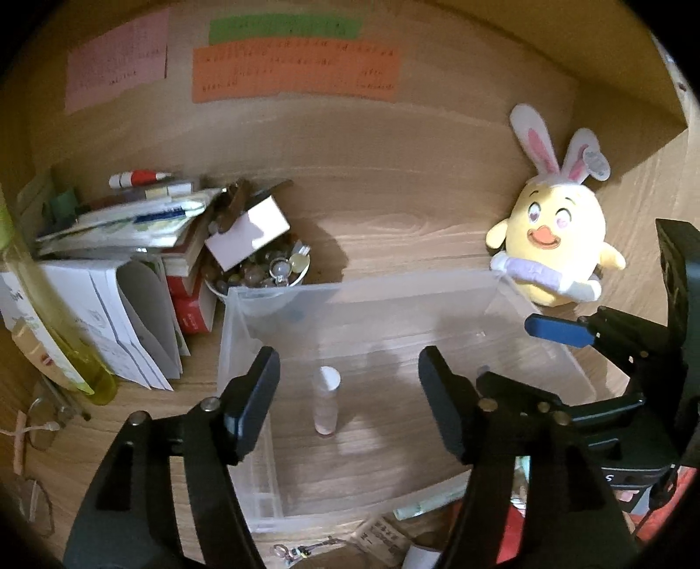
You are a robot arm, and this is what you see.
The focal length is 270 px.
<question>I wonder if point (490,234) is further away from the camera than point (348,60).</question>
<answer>Yes</answer>
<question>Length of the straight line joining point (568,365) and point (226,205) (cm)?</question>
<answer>Approx. 31.9 centimeters</answer>
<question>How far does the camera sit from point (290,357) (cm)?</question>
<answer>Approx. 23.7 centimeters</answer>
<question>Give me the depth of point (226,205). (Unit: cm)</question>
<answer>Approx. 20.4 centimeters</answer>
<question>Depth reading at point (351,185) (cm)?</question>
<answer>Approx. 29.3 centimeters</answer>
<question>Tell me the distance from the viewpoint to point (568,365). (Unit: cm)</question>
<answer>Approx. 16.0 centimeters</answer>
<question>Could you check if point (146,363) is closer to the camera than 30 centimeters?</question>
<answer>Yes</answer>
